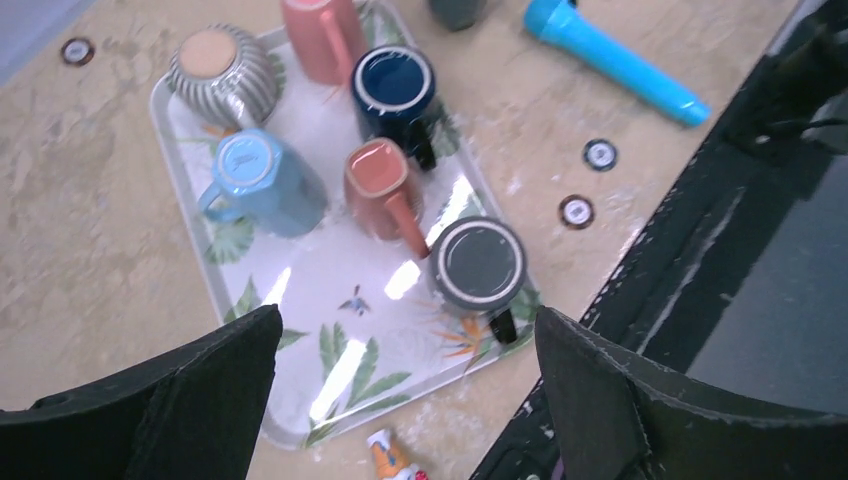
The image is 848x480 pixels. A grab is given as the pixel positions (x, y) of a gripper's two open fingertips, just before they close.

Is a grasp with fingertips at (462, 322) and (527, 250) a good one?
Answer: Yes

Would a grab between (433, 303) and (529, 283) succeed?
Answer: Yes

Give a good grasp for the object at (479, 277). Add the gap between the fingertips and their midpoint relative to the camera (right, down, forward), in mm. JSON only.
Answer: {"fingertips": [[424, 266], [518, 297]], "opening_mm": 90, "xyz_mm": [36, 35, 391]}

